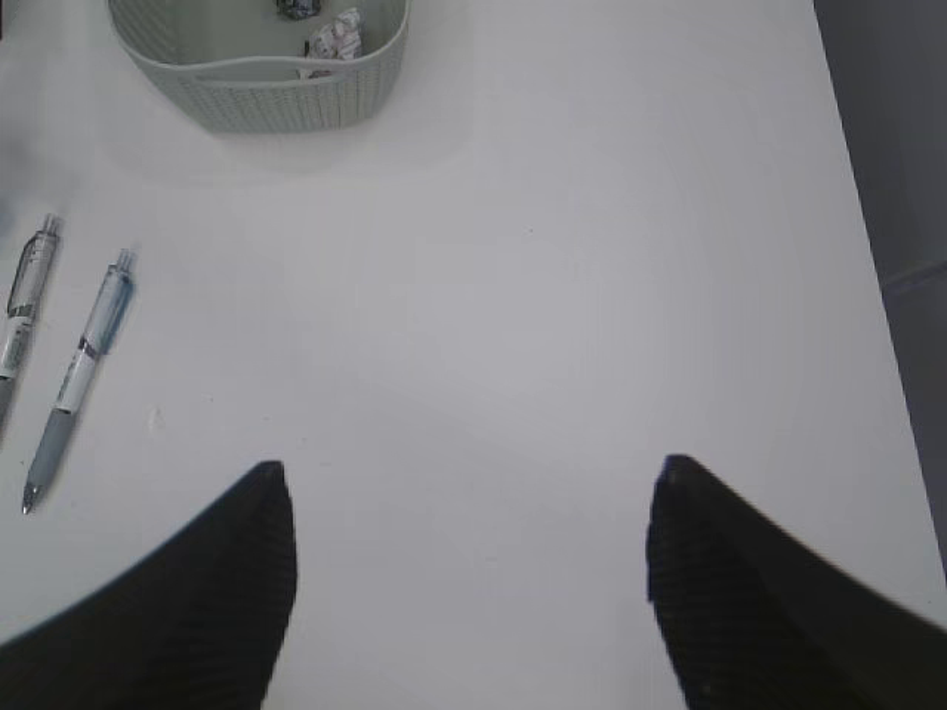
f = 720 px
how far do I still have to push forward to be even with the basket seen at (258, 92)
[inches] Ignoring sideways offset, the basket seen at (258, 92) is ahead of the fingertips along the tool axis by 11.9 inches.
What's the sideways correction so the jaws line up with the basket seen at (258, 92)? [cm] The lateral shift required before the jaws line up with the basket seen at (258, 92) is 10.5 centimetres to the left.
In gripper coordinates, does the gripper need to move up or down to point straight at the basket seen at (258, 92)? In the end effector's frame, pointing straight at the basket seen at (258, 92) requires the gripper to move up.
